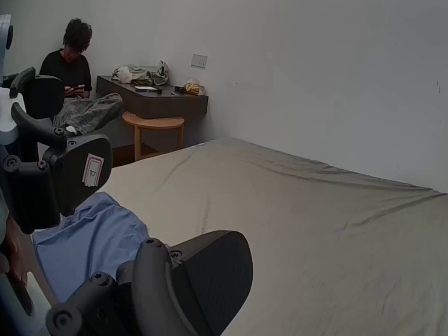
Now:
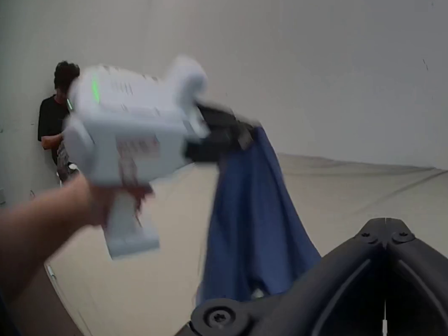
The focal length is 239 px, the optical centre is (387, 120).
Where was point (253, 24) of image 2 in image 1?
[274, 18]
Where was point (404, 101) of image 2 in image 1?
[412, 120]
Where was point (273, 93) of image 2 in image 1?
[284, 91]
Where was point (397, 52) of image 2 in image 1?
[413, 71]
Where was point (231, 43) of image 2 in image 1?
[249, 33]
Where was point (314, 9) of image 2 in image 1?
[338, 15]
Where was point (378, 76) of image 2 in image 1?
[391, 92]
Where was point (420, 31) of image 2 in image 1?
[438, 55]
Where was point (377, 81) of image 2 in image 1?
[389, 97]
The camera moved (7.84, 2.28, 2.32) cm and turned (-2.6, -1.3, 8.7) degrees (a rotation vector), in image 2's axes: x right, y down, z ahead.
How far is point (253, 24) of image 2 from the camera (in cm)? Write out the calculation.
In image 1: (274, 18)
Lens distortion: too large to triangulate
Depth ≈ 139.6 cm
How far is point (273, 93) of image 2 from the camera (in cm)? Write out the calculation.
In image 1: (284, 91)
Lens distortion: too large to triangulate
Depth ≈ 145.2 cm
